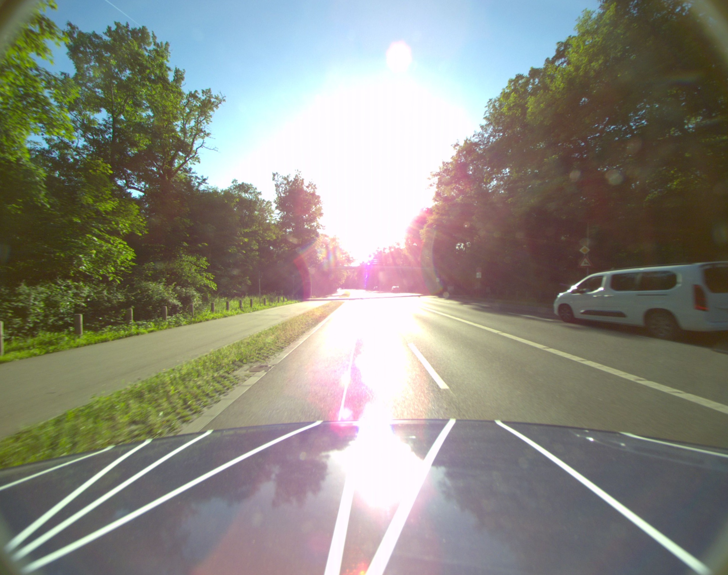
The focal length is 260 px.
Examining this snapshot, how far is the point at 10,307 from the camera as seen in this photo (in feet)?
22.1

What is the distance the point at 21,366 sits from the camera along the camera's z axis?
5823 mm

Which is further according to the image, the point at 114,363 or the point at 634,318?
the point at 634,318

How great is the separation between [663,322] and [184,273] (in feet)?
64.2

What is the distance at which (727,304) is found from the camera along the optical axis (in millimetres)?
5053

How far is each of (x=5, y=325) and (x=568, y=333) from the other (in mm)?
15489

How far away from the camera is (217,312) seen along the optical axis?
15.1 meters

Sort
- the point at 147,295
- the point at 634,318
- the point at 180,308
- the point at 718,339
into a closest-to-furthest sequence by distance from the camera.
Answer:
1. the point at 718,339
2. the point at 634,318
3. the point at 147,295
4. the point at 180,308

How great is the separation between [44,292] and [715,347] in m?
18.1

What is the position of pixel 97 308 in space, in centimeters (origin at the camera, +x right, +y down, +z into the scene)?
(-938, 75, 915)

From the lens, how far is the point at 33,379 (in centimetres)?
505

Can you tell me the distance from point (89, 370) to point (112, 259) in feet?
20.5

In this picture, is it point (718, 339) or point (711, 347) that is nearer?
point (718, 339)

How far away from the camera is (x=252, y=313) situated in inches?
700

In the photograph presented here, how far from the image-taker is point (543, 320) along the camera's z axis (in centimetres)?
1100

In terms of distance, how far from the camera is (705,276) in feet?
18.0

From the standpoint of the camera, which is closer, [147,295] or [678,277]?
[678,277]

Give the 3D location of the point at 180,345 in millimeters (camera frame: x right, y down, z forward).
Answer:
(-5659, 1778, 7996)

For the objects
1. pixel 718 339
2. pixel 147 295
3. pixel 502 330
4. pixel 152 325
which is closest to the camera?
pixel 718 339

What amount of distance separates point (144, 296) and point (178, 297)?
208 cm

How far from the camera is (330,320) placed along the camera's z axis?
1364cm

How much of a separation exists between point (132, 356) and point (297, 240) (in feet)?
133

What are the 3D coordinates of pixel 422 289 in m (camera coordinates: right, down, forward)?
(14.91, 0.51, 66.06)
